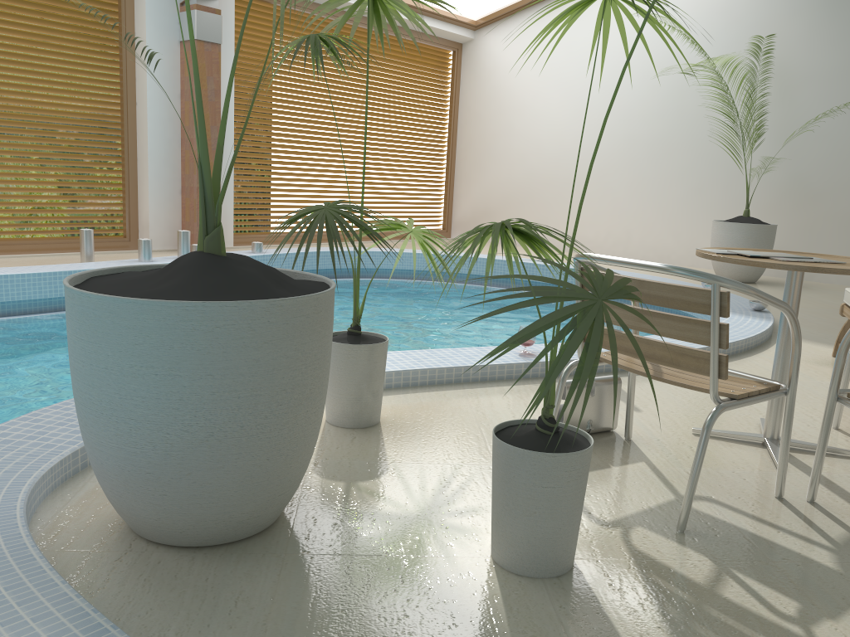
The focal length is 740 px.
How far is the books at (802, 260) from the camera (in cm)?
260.1
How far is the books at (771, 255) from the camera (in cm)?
266.7
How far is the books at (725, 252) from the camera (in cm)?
274.3
